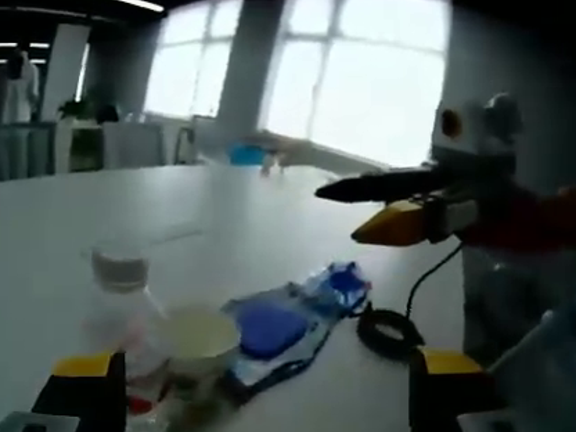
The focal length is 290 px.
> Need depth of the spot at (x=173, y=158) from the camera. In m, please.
It's roughly 3.21 m from the lens.
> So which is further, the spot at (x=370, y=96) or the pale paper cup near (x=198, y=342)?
The spot at (x=370, y=96) is the farther one.
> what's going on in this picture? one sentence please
a gripper's camera looks over a white table with a clear bottle, a pale cup and some crumpled blue and clear packaging, with another robotic gripper on the right and bright windows behind.
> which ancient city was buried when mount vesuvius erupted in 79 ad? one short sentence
pompeii was buried by the eruption.
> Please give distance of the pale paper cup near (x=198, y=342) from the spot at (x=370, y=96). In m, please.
My estimate is 2.60 m.
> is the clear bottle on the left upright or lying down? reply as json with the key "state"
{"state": "upright"}
